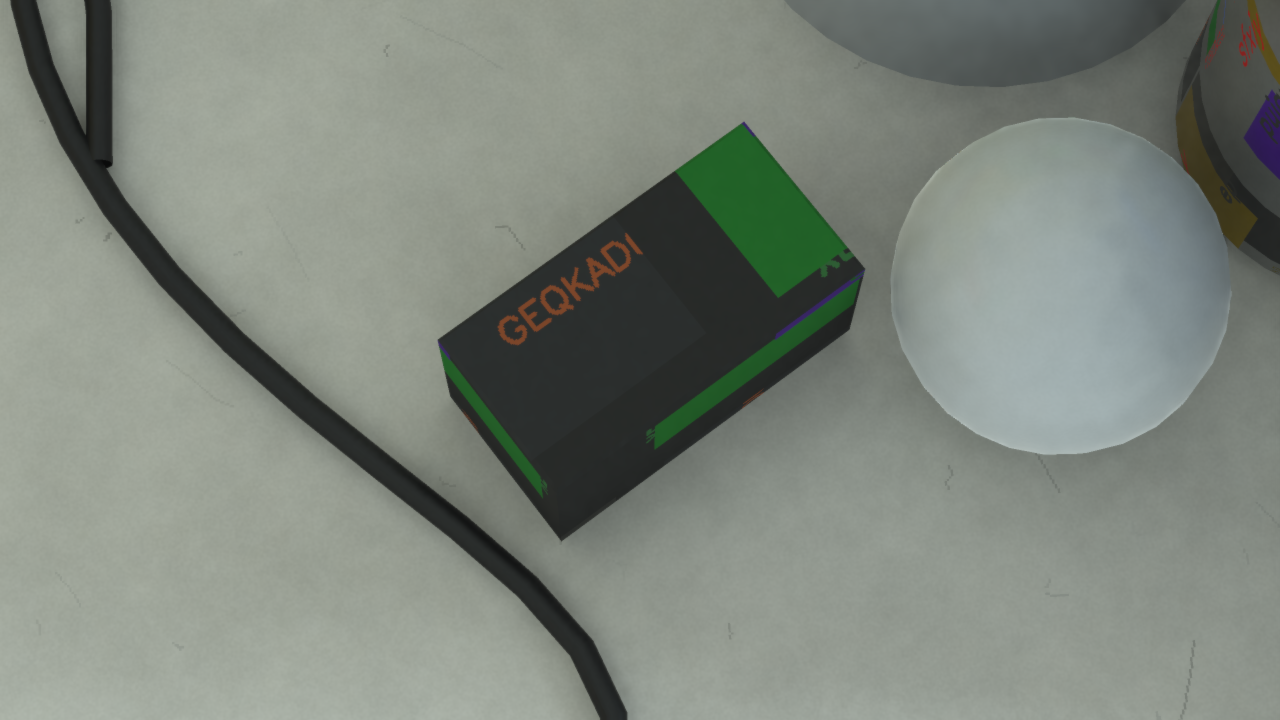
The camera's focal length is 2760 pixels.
| camera range to point [299, 551] | 565 mm |
| camera range to the ball at pixel [1060, 286] | 514 mm |
| camera range to point [58, 113] | 587 mm |
| camera range to the box at pixel [652, 330] | 535 mm |
| camera range to point [799, 212] | 542 mm |
| camera range to point [1259, 16] | 512 mm |
| the ball at pixel [1060, 286] / point [58, 113] distance | 218 mm |
| camera range to point [518, 304] | 537 mm |
